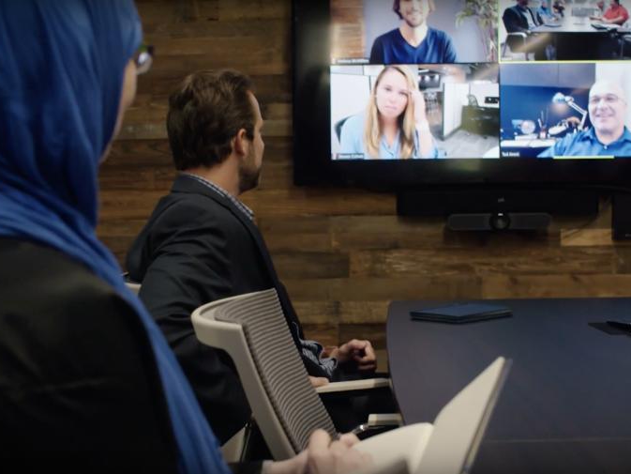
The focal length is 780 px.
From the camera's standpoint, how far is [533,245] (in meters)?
3.94

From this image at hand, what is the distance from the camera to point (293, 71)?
12.4ft

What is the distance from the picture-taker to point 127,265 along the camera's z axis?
2.04 metres

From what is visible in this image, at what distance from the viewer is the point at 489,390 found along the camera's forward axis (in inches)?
29.7

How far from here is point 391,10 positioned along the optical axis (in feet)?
12.3

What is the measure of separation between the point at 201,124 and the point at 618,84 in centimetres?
236

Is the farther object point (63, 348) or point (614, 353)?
point (614, 353)

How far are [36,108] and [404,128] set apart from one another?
3142mm

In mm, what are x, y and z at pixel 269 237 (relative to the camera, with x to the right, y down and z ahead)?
(-229, 5, 3899)

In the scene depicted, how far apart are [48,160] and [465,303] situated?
1916 mm

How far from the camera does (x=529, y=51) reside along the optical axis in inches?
149

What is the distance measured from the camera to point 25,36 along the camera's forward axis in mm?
764

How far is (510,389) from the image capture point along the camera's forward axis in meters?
1.46

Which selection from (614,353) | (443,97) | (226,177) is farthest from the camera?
(443,97)

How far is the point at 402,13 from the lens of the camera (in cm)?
376

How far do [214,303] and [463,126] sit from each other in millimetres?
2654

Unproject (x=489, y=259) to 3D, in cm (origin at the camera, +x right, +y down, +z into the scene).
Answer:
(87, 11, 393)

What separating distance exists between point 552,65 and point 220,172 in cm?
213

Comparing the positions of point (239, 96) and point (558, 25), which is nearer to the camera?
point (239, 96)

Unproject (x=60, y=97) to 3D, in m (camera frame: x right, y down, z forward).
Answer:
(-0.26, -0.14, 0.78)

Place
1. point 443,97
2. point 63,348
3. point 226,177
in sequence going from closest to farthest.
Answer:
point 63,348
point 226,177
point 443,97

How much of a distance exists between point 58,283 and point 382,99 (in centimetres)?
323

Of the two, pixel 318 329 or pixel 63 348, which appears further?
pixel 318 329
